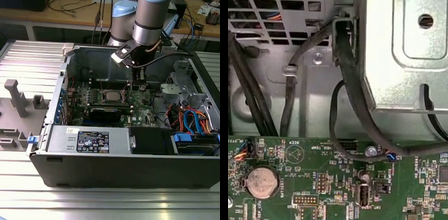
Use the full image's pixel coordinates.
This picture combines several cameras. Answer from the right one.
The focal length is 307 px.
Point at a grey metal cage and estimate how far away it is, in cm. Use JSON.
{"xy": [421, 39], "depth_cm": 12.2}
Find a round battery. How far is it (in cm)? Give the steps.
Location: (261, 182)
Edge pixels: (250, 170), (274, 194)
Size in the image = √((274 − 250)² + (194 − 170)²) = 34 px
True size ≈ 2.1 cm
Distance = focal length × true size ÷ size in the image = 307 × 2.1 ÷ 34 = 19.0 cm
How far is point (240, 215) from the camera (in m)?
0.203
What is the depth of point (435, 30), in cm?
12.2
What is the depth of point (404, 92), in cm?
12.2
